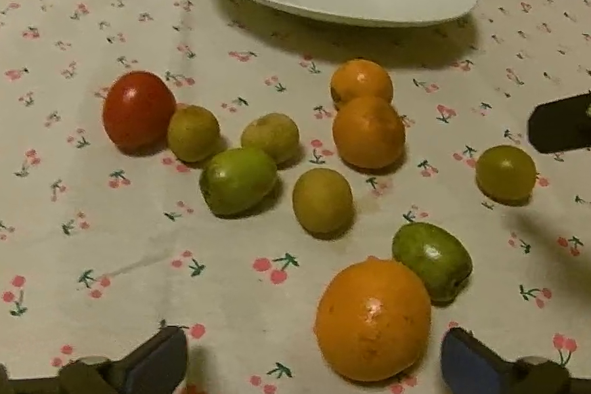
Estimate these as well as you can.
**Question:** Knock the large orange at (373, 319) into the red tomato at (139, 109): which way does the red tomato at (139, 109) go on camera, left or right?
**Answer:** left

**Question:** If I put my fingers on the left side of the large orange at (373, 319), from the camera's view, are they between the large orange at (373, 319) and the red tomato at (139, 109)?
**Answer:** yes

